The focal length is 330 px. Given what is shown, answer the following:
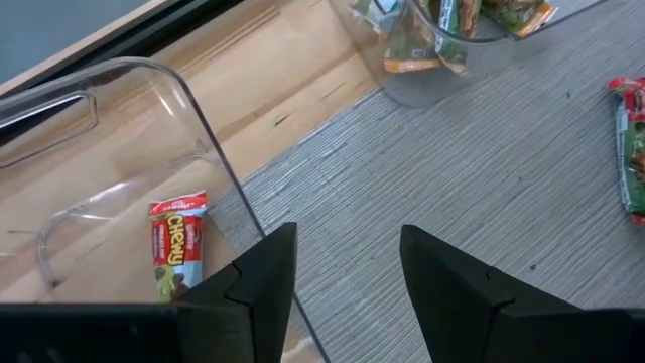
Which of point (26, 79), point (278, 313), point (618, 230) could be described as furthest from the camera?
point (618, 230)

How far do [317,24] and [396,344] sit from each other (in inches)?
10.35

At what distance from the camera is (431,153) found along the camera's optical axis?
26.3cm

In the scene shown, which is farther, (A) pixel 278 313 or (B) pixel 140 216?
(B) pixel 140 216

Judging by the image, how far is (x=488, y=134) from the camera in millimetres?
269

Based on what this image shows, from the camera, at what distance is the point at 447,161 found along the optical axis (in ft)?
0.860

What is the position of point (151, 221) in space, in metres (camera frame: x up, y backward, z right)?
(-0.025, -0.223, -0.119)

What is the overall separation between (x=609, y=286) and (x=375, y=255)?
18.5 cm

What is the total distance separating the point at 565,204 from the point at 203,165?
29.0cm

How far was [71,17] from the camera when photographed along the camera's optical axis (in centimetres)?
26.9

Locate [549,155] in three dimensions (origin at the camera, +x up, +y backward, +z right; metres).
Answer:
(0.024, -0.269, 0.187)

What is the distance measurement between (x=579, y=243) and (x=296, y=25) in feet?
0.957

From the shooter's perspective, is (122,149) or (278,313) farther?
(122,149)

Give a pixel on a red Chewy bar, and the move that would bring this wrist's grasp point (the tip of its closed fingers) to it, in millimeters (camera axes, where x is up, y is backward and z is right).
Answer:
(177, 247), offset (-23, -106, -108)

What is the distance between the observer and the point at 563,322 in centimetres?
4.6

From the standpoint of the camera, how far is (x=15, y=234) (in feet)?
0.756

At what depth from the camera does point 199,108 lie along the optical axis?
0.845 ft

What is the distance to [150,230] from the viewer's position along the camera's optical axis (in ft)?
0.778
